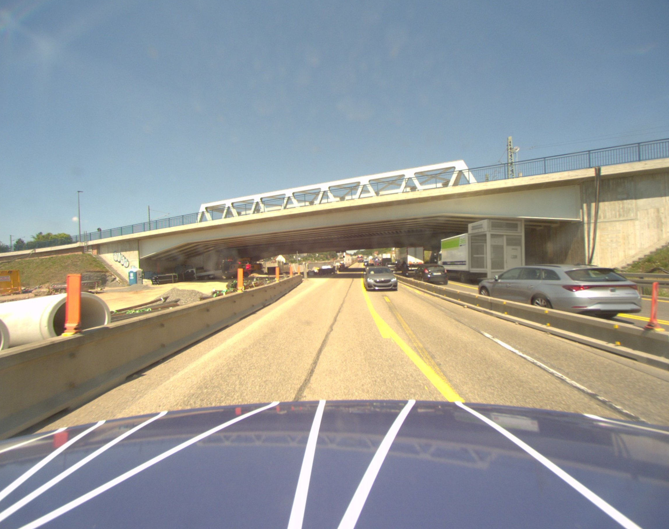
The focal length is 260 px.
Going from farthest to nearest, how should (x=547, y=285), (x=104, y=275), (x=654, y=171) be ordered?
(x=104, y=275)
(x=654, y=171)
(x=547, y=285)

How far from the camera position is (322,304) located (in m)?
11.1

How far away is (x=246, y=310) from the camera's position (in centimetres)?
826

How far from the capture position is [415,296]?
1332 cm

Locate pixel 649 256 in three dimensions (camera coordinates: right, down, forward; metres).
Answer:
(19.99, -0.51, 17.78)

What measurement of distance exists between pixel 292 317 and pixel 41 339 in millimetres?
5635

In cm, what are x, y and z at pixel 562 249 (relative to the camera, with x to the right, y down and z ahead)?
(1844, -121, 2230)

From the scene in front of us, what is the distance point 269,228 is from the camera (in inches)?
1179

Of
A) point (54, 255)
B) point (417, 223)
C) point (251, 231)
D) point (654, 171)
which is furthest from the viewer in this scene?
point (54, 255)

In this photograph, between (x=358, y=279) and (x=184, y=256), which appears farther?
(x=184, y=256)

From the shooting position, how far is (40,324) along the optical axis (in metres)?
4.18

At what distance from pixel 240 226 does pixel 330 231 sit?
10.9 m

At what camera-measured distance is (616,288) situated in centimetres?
596

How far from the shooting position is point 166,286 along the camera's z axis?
30.1 meters

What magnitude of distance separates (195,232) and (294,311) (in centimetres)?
2957

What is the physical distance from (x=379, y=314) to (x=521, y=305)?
4164mm

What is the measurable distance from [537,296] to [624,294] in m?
1.77

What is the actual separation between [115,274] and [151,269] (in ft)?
14.8

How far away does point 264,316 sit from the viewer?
28.5 feet

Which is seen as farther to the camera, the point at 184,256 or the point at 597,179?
the point at 184,256

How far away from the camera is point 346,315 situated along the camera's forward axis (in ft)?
28.9

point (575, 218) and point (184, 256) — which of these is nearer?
point (575, 218)

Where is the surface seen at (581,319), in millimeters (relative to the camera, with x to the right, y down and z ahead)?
(5539, 1236, 6196)
